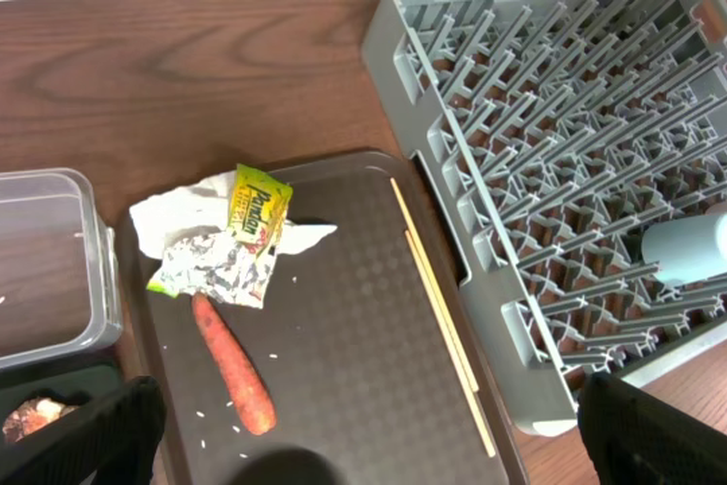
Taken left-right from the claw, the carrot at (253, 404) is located 98 millimeters left.
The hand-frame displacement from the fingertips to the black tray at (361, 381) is 10 millimeters left, 229 millimeters down and 245 millimeters forward.
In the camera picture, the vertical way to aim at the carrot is down.
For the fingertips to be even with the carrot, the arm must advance 196 millimeters.
